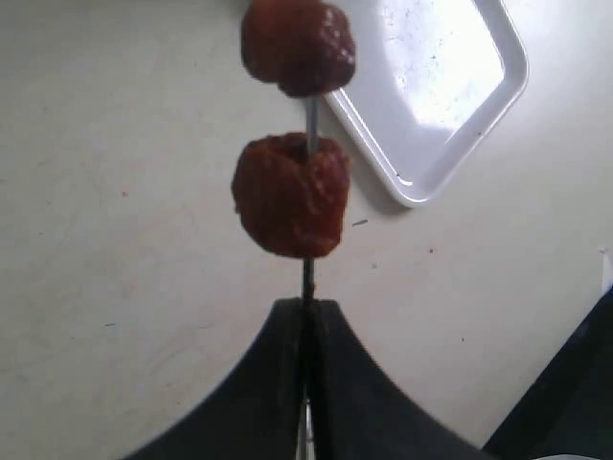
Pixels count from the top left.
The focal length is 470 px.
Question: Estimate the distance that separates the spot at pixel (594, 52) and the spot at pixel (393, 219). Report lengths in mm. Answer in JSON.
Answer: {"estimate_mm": 308}

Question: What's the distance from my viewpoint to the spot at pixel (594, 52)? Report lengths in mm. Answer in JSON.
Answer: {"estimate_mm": 468}

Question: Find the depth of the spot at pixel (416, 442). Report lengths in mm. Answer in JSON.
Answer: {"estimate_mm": 63}

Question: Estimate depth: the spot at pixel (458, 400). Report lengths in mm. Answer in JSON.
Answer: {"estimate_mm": 363}

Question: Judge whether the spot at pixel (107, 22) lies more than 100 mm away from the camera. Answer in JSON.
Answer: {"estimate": true}

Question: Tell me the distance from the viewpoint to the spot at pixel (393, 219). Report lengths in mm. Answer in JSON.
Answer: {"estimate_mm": 330}

